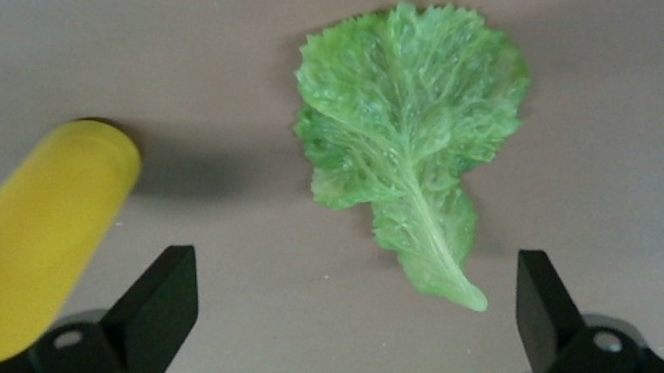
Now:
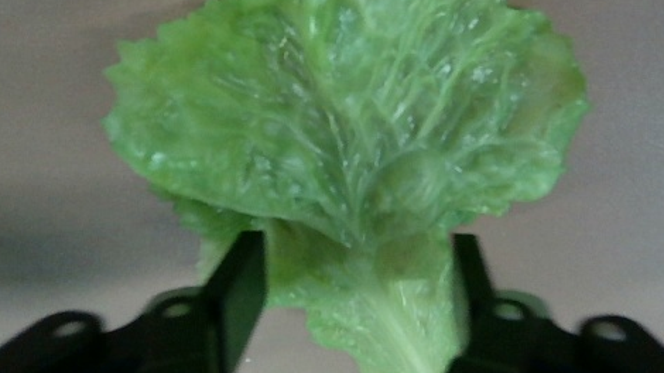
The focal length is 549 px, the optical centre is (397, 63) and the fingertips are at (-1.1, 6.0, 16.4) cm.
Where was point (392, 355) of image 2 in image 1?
[424, 244]
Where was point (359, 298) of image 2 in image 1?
[405, 199]
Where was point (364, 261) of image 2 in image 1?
[410, 168]
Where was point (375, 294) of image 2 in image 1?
[415, 194]
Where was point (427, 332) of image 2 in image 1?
[445, 233]
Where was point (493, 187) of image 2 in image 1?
[480, 126]
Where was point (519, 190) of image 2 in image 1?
[494, 128]
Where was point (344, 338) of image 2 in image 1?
[395, 231]
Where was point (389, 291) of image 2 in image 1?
[423, 192]
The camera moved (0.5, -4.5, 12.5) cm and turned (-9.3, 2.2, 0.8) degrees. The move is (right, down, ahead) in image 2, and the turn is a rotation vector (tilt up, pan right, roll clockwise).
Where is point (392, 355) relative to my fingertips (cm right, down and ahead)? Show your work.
Match in image 1: (424, 244)
Lens distortion: small
Without the rotation = (424, 244) rotated by (9.3, -2.2, -0.8) degrees = (404, 149)
Disparity in y = 149 − 355 = -206 px
Pixels from centre = 149 − 63 = 86 px
Depth = (focal length × move down − pixels from centre × move ahead) ÷ disparity = (549 × (-4.5) − 86 × 12.5) ÷ (-206) = (-2470.5 − 1075) ÷ (-206) = -3545.5 ÷ (-206) = 17.2 cm
Right of the camera = (x − centre x) × depth ÷ focal length = (392 − 397) × 17.2 ÷ 549 = -0.2 cm
Down from the camera = (y − centre y) × depth ÷ focal length = (355 − 63) × 17.2 ÷ 549 = 9.1 cm
Offset = (right, down, depth) − fingertips = (-0.2, 9.1, 17.2) − (-1.1, 6.0, 16.4) = (0.9, 3.1, 0.8) cm
Is that point where the fingertips would close? no
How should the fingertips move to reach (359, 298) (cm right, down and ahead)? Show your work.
Match in image 1: (405, 199)
Lens distortion: small
Without the rotation = (405, 199) rotated by (9.3, -2.2, -0.8) degrees = (385, 107)
Disparity in y = 107 − 298 = -191 px
Pixels from centre = 107 − 63 = 44 px
Depth = (focal length × move down − pixels from centre × move ahead) ÷ disparity = (549 × (-4.5) − 44 × 12.5) ÷ (-191) = (-2470.5 − 550) ÷ (-191) = -3020.5 ÷ (-191) = 15.8 cm
Right of the camera = (x − centre x) × depth ÷ focal length = (359 − 397) × 15.8 ÷ 549 = -1.1 cm
Down from the camera = (y − centre y) × depth ÷ focal length = (298 − 63) × 15.8 ÷ 549 = 6.8 cm
Offset = (right, down, depth) − fingertips = (-1.1, 6.8, 15.8) − (-1.1, 6.0, 16.4) = (0.0, 0.8, -0.6) cm
Is that point where the fingertips would close? yes
